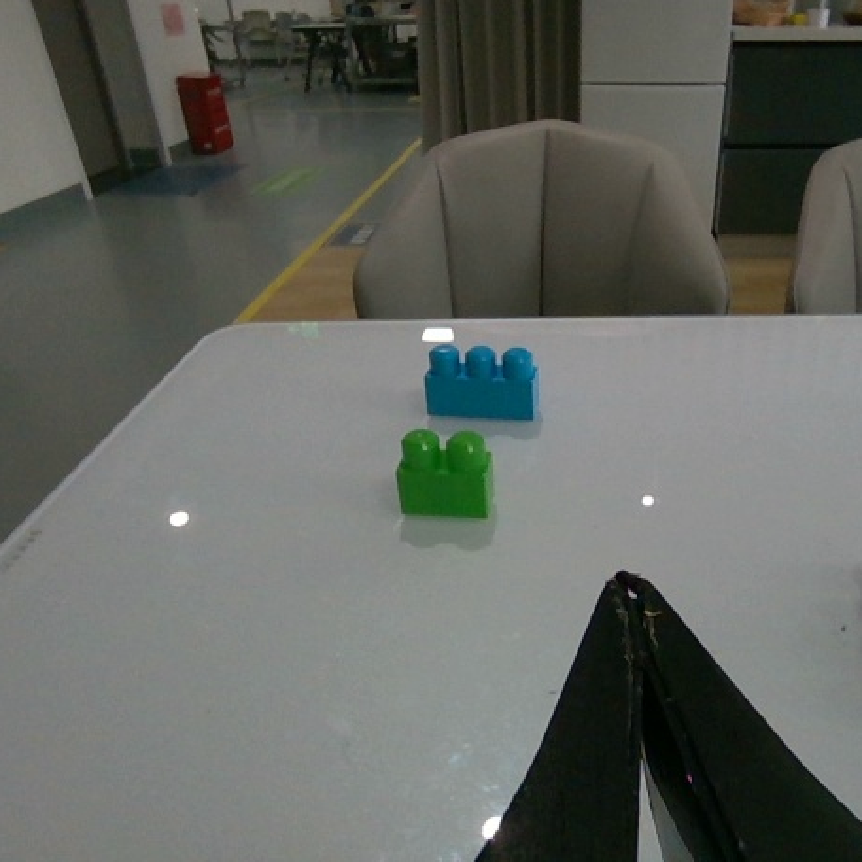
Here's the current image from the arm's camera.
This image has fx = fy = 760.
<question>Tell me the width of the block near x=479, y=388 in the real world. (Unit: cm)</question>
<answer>6 cm</answer>
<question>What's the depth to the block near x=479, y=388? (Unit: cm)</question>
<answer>65 cm</answer>
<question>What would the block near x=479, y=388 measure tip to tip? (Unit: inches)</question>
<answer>4 in</answer>
